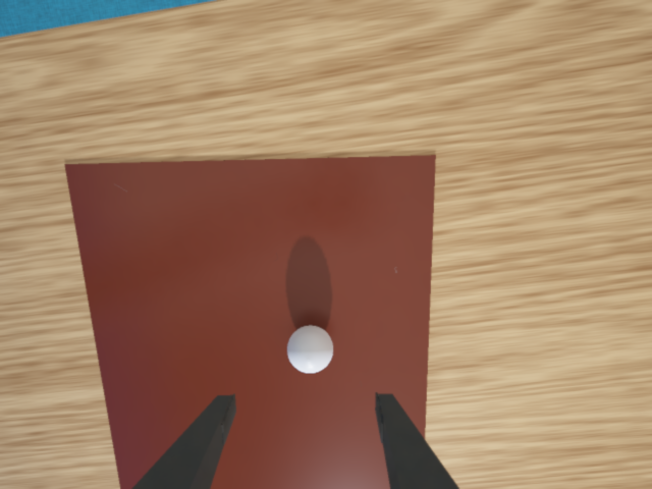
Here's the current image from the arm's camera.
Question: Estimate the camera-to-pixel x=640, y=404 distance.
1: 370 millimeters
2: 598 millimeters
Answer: 1

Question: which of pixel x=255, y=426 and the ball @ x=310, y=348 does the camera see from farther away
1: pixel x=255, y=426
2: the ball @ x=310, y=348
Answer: 1

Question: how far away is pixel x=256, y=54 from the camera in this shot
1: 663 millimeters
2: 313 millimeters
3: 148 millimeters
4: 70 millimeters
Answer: 2

